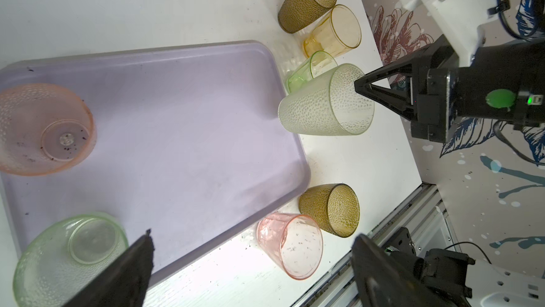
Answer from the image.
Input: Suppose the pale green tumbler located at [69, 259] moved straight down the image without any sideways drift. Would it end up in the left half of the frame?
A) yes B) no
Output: A
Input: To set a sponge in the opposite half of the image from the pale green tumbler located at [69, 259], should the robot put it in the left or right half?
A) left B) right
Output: B
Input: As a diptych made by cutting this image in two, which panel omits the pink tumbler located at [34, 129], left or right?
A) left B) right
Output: B
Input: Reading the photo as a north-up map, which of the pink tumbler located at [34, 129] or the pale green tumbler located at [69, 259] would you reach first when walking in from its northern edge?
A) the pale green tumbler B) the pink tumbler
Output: B
